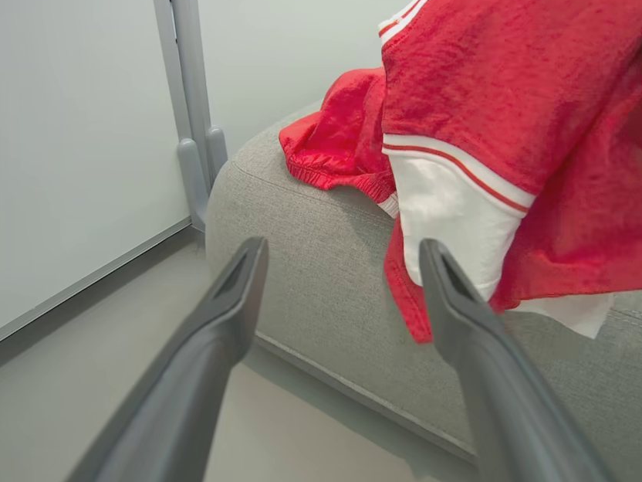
From the camera's point of view, is point (176,4) or point (302,312) farther away? point (176,4)
depth of point (103,381) relative to point (396,242), how much more 9.1 inches
Give the depth of point (557,11) relative to the camera. 7.2 inches
Nearer to camera: point (348,414), or point (386,262)? point (386,262)
